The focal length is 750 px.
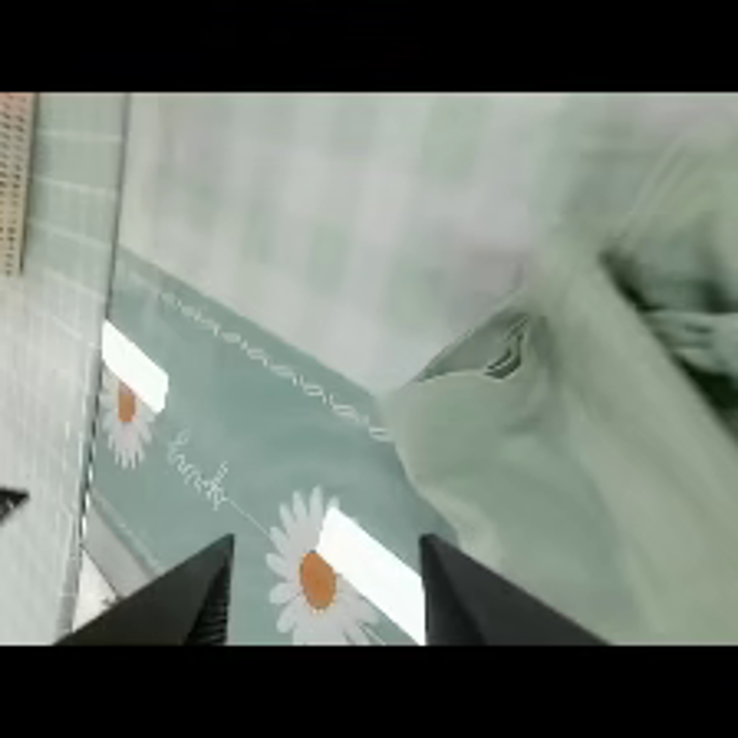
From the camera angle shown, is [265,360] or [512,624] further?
[265,360]

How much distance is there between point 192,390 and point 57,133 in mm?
411

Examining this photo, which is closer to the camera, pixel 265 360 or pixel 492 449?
pixel 492 449

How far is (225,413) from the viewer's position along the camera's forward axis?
1.925 feet

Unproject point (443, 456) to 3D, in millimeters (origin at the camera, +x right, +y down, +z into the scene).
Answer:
(60, 23, 367)

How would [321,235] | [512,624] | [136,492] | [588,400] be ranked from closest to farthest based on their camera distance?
[512,624] → [588,400] → [321,235] → [136,492]

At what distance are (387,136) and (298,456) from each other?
21.2 cm

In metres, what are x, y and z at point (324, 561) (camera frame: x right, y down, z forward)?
(0.003, 0.100, 0.495)

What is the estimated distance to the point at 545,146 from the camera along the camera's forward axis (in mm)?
344

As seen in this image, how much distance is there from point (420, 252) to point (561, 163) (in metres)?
0.09

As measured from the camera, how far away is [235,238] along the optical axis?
1.842 feet

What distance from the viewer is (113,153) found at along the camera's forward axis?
2.388ft

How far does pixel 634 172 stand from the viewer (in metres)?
0.31

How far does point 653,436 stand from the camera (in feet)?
0.98

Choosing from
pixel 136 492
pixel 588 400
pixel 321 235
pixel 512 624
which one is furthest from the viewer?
pixel 136 492

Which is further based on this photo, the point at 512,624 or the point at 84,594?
the point at 84,594

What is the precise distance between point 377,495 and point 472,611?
0.30 meters

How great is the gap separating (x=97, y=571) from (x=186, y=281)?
36.4 centimetres

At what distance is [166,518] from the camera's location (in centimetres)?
67.9

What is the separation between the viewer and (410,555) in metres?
0.43

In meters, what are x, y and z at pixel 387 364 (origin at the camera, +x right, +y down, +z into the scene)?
(0.039, -0.027, 0.436)

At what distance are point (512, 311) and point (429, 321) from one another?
0.226ft

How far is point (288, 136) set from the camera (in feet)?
1.65
